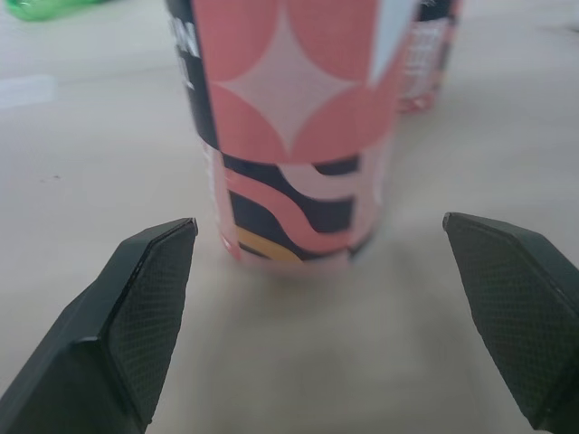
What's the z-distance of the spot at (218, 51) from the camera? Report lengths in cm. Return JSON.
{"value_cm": 8.1}
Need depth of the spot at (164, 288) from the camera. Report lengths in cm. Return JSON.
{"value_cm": 7.7}
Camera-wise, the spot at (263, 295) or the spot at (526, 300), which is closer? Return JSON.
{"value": "spot at (526, 300)"}
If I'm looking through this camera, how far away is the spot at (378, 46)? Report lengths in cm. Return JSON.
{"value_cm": 8.1}
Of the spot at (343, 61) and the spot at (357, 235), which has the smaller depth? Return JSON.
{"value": "spot at (343, 61)"}
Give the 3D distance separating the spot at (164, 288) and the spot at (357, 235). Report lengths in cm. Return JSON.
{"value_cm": 6.5}
